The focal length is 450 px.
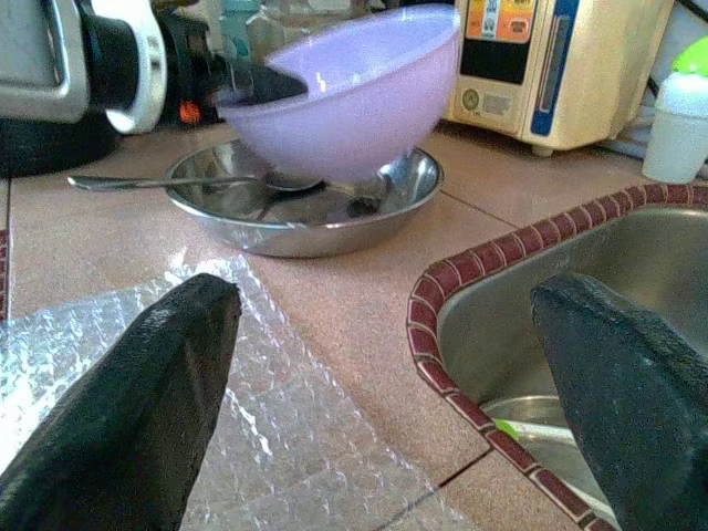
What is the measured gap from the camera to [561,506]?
14.0cm

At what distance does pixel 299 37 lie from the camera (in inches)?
15.85

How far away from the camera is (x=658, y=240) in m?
0.359

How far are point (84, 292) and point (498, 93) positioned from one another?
14.26 inches

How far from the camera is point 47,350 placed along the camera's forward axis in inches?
7.71

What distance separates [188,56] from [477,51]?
0.280 m

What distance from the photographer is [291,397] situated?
0.174 meters

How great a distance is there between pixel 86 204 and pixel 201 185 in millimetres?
103

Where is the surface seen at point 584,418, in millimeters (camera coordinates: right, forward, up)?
(42, 81, -29)

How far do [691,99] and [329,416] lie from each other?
360 mm

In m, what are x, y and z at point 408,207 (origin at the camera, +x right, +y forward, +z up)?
(0.030, 0.253, 0.030)

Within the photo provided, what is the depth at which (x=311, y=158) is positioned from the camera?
0.240 m

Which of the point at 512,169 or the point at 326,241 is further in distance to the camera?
the point at 512,169

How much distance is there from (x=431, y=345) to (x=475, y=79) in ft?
1.007

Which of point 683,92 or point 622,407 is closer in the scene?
point 622,407

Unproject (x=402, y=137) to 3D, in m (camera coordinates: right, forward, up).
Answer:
(0.025, 0.240, 0.066)

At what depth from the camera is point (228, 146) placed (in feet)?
1.113

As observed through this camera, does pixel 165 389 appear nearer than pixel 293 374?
Yes

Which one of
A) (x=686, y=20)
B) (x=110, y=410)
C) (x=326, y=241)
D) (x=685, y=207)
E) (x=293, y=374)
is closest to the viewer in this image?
(x=110, y=410)

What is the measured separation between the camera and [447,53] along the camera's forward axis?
224mm

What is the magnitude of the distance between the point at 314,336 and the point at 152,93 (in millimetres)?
148

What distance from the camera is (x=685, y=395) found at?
6.0 cm

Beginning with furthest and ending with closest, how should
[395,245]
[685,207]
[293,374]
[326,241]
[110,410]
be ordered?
1. [685,207]
2. [395,245]
3. [326,241]
4. [293,374]
5. [110,410]
